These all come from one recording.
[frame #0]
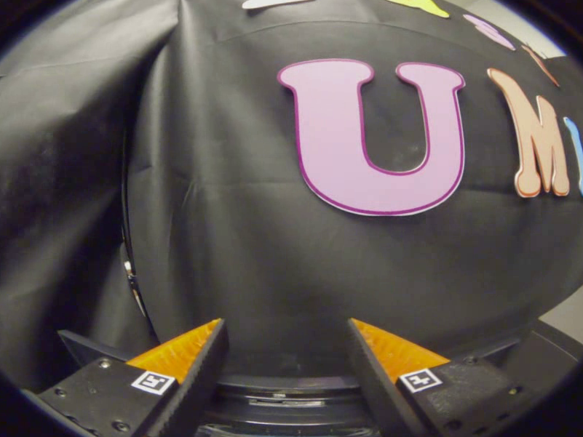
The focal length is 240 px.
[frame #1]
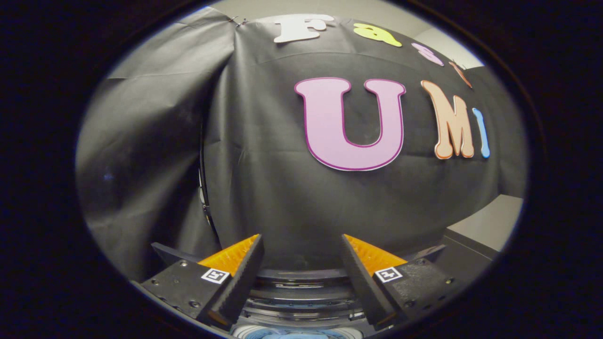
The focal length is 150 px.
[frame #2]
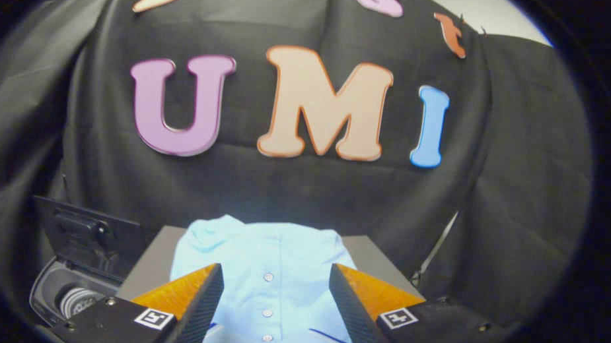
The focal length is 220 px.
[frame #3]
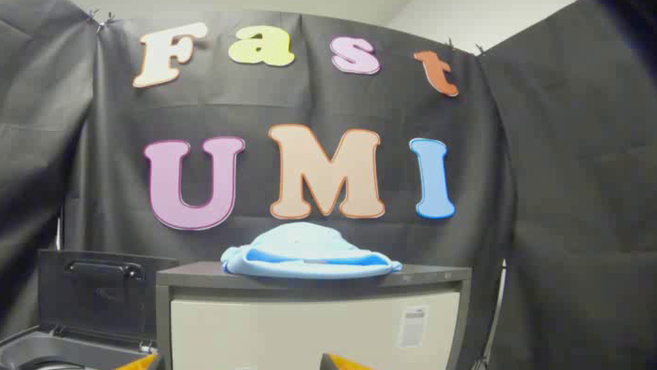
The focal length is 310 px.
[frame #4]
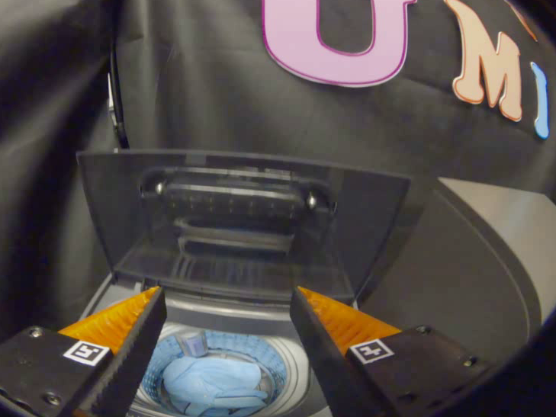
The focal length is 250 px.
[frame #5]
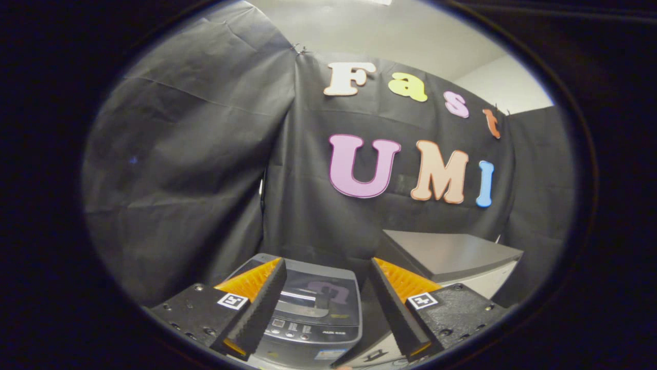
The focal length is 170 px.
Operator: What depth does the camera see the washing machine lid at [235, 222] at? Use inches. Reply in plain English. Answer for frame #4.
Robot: Depth: 9.6 inches.
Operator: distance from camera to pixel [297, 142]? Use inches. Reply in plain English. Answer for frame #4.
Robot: Roughly 18.7 inches from the viewpoint.
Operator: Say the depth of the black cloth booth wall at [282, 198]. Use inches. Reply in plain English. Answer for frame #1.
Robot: It's 15.8 inches away.
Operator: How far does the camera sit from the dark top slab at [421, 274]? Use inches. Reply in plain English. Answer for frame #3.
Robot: Estimated at 13.6 inches.
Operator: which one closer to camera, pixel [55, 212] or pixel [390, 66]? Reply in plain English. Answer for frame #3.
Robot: I'd say pixel [55, 212].
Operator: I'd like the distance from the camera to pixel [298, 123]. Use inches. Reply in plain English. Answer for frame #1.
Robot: I'd say 15.1 inches.
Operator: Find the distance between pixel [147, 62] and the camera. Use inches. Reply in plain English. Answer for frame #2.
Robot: About 15.4 inches.
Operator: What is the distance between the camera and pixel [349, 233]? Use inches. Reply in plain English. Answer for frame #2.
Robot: Somewhere near 26.2 inches.
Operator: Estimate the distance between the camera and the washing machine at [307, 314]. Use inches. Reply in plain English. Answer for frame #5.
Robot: The washing machine at [307, 314] sits about 11.1 inches away.
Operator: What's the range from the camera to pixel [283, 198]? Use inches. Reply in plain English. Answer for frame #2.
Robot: 22.9 inches or so.
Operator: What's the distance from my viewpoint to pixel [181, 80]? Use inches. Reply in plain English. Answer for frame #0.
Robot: That's 12.1 inches.
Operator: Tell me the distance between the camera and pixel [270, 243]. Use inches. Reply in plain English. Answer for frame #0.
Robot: Close to 14.2 inches.
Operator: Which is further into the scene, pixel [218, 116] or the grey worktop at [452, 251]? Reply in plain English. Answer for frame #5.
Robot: I think pixel [218, 116].
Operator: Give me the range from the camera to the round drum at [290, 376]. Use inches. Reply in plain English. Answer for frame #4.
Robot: The depth is 9.4 inches.
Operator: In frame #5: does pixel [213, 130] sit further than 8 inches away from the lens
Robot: yes
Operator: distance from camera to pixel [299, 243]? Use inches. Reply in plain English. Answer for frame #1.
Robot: Somewhere near 16.4 inches.
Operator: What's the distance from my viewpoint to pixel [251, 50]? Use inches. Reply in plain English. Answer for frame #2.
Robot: Somewhere near 16.8 inches.
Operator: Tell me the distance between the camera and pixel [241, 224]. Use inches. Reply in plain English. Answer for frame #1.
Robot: Close to 13.4 inches.
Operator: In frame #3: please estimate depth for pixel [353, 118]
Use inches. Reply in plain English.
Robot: The camera is 37.2 inches from pixel [353, 118].
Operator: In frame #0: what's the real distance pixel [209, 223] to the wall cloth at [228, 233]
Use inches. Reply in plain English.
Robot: About 1.3 inches apart.
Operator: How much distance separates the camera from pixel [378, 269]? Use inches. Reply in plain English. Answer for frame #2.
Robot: Close to 11.4 inches.
